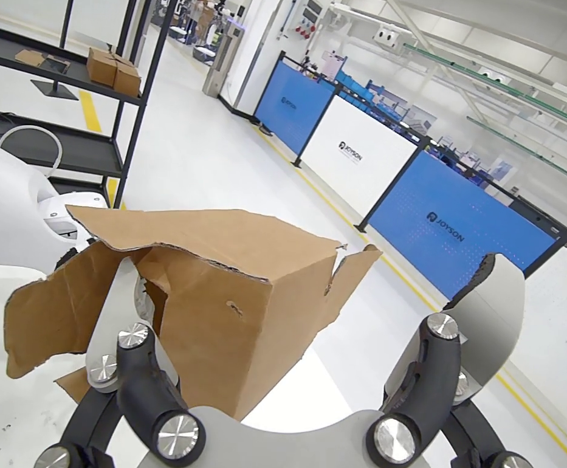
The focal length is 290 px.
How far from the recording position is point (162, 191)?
6.198 feet

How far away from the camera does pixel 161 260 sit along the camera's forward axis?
0.414ft

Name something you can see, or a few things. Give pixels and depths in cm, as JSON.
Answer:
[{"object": "carton", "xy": [230, 296], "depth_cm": 12.2}]

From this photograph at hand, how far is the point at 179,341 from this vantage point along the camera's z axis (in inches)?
5.19

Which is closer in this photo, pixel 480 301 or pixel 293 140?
pixel 480 301

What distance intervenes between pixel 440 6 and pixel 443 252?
158.19 inches

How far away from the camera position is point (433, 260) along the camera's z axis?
8.639 feet

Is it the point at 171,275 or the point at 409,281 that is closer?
the point at 171,275

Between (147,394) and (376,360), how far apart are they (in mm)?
1790

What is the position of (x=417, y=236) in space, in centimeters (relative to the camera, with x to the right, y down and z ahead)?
(122.8, 3.3, 271.8)

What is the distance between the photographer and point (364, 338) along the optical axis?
1727 millimetres

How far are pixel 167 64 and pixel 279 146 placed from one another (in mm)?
2201

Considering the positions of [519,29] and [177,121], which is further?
[519,29]

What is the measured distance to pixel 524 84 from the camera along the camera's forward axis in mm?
3715

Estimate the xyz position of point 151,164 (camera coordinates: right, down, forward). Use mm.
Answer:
(-936, -469, 2075)

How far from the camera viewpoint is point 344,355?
154.8cm

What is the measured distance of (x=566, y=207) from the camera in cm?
344.8

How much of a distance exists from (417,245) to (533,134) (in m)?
2.750
